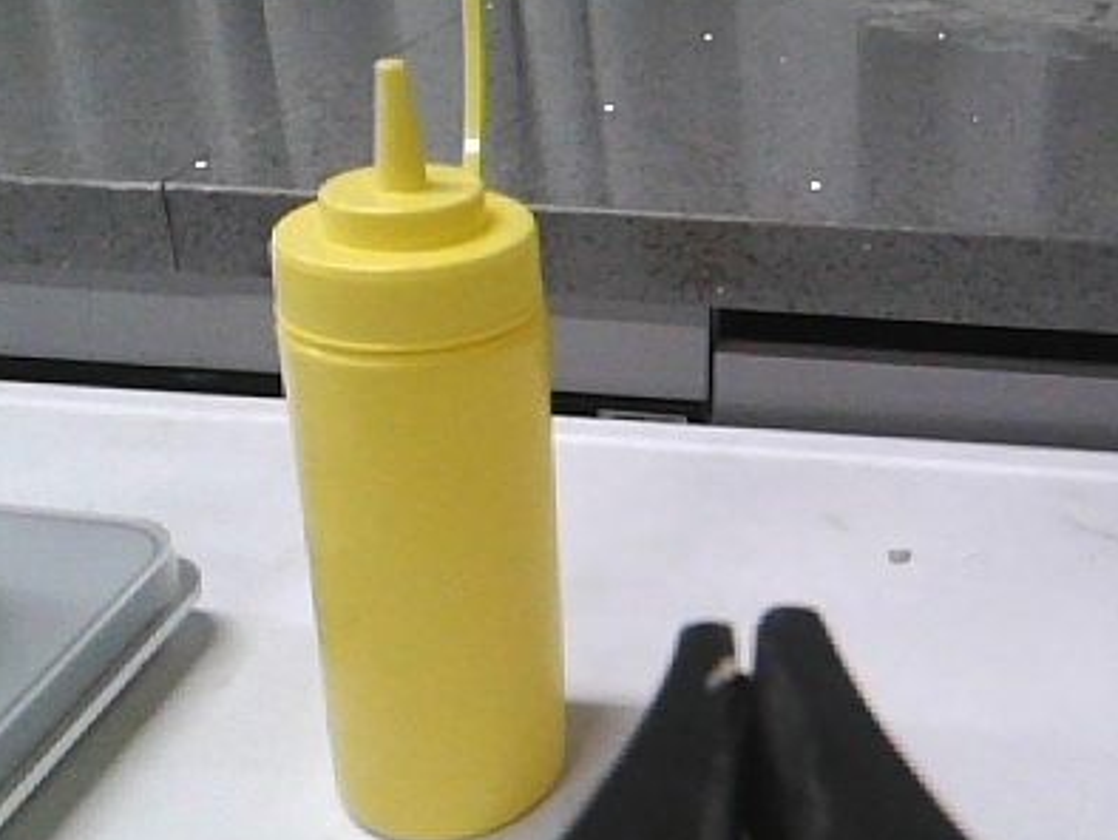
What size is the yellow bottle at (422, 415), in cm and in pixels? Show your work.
Physical span ≈ 19.5 cm
Edge pixels: (385, 60), (466, 837)
Span in pixels = √((466 − 385)² + (837 − 60)²) = 781 px
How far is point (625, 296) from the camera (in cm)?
55.2
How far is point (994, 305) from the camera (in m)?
0.531
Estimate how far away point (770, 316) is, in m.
0.574
